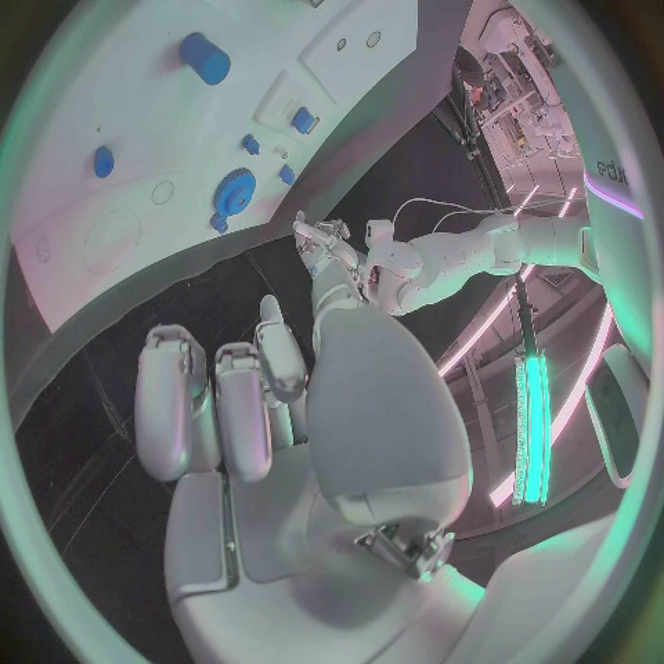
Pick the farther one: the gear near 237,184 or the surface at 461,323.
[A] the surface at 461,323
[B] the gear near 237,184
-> [A] the surface at 461,323
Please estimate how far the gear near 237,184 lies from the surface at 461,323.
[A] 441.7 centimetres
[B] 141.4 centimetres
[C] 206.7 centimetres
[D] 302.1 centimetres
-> [B] 141.4 centimetres
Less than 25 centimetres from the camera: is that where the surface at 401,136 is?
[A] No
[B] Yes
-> [A] No
